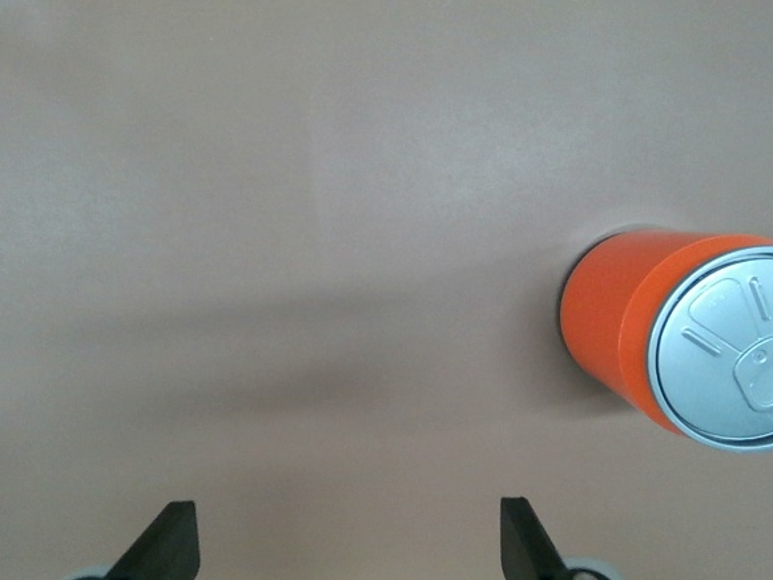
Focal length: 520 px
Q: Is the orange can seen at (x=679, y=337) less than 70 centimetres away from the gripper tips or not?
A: Yes
